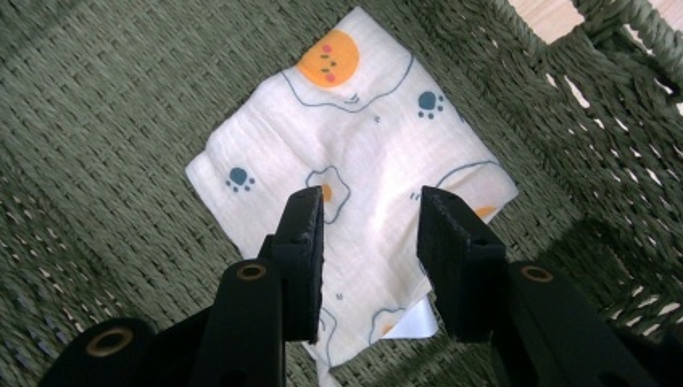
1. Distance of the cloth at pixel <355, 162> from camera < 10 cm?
no
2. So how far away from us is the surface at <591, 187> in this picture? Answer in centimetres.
roughly 18.0 cm
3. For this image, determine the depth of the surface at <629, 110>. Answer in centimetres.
roughly 12.2 cm
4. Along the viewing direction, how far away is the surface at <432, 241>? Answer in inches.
roughly 3.7 in
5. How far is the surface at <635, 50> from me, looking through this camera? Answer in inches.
roughly 4.2 in
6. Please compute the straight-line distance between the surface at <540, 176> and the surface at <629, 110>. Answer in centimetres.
roughly 8.9 cm
